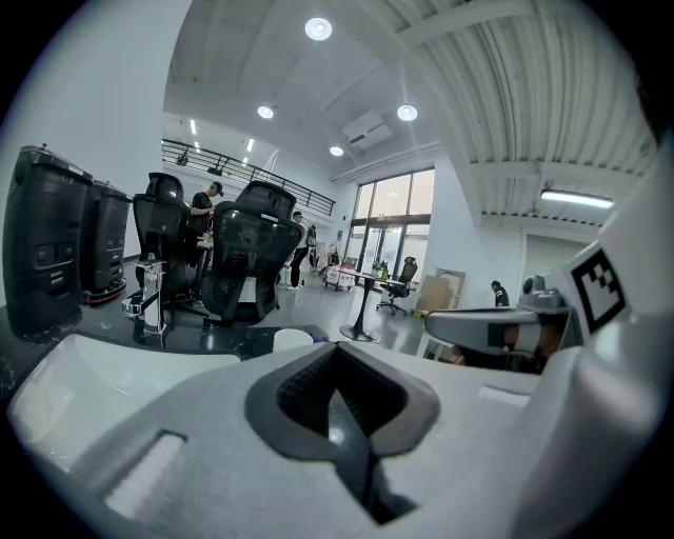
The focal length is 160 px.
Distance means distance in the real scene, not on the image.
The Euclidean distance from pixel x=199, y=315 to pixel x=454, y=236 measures 5.0 m.
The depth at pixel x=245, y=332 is 0.4 m.
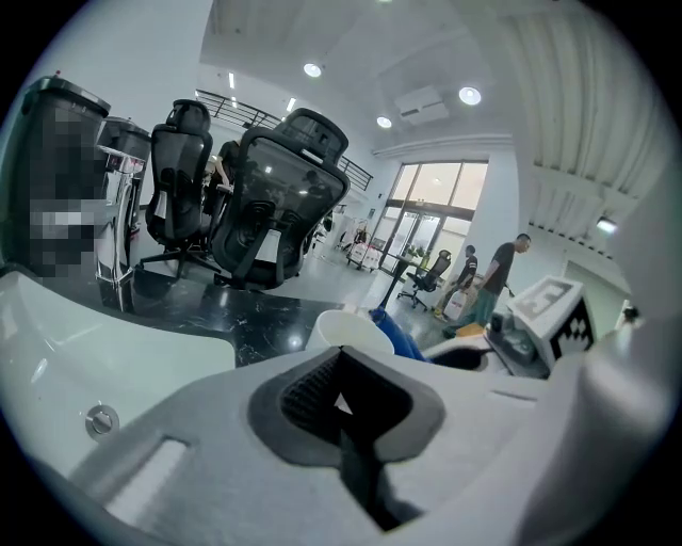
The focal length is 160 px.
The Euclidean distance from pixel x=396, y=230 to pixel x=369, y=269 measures 1.9 m.
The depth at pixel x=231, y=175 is 1.8 m.
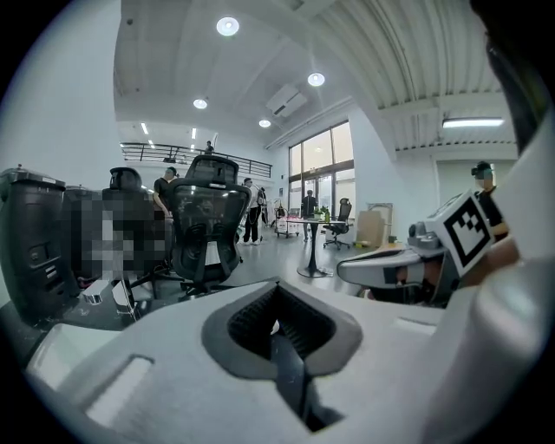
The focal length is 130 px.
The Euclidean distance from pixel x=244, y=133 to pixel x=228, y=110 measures 1.3 m.
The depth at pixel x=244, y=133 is 5.4 m.
